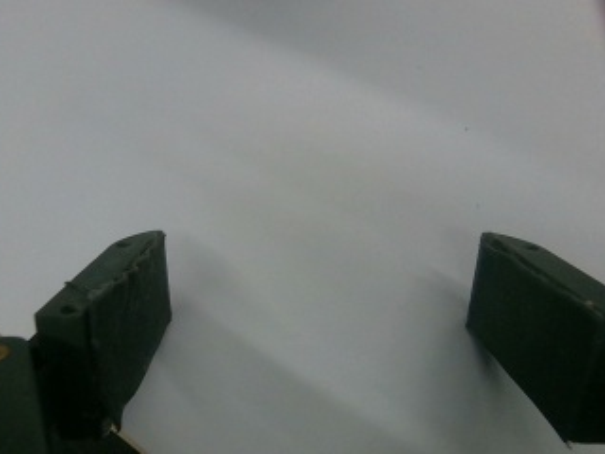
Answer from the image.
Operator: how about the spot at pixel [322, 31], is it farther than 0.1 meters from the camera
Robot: yes
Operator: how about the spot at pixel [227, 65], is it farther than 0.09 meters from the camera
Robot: yes
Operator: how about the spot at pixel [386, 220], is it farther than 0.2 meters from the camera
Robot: no
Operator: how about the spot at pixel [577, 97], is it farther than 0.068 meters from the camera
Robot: yes
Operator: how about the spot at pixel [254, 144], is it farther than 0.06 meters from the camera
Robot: yes
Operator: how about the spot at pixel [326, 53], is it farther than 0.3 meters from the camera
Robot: no
